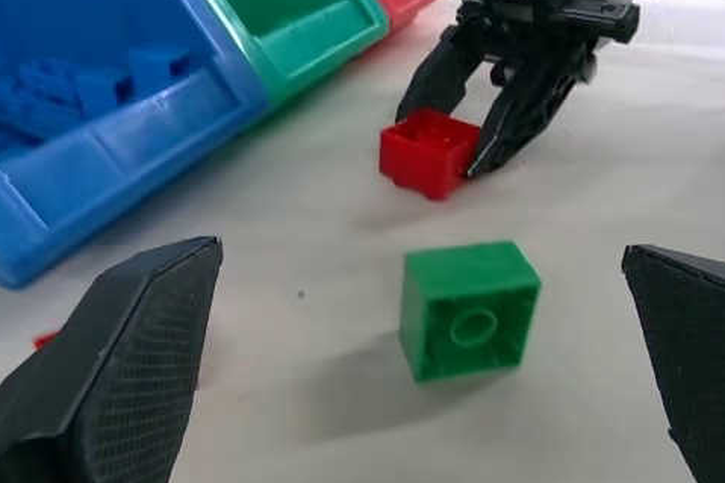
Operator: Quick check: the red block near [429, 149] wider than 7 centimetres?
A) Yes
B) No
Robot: B
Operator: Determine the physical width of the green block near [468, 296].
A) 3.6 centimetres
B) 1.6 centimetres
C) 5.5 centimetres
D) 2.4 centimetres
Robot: A
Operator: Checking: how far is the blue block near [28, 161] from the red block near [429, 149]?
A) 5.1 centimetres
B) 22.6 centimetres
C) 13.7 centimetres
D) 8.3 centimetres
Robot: C
